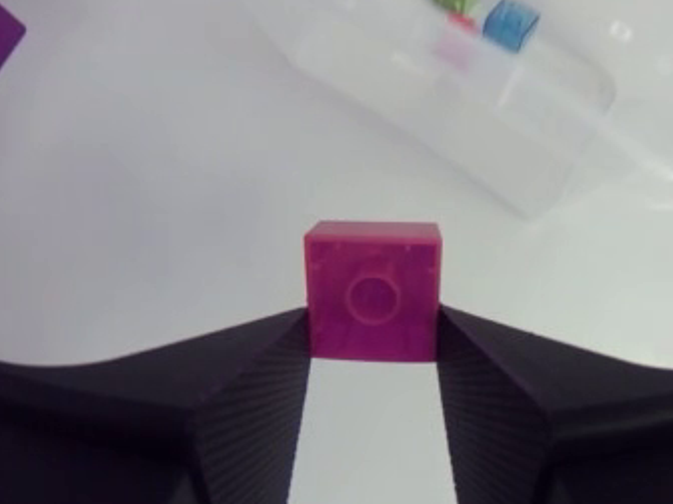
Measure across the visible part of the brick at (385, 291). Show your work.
Physical span ≈ 2.9 cm
Edges: (308, 290), (440, 293)
Span in pixels = √((440 − 308)² + (293 − 290)²) = 132 px
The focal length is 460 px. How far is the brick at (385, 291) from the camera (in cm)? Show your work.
Distance = focal length × physical span ÷ span in pixels = 460 × 2.9 ÷ 132 = 10.1 cm
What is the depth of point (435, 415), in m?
0.262
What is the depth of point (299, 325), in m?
0.090
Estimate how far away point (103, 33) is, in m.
0.388
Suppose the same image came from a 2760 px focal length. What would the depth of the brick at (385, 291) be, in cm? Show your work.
Distance = focal length × physical span ÷ span in pixels = 2760 × 2.9 ÷ 132 = 60.6 cm
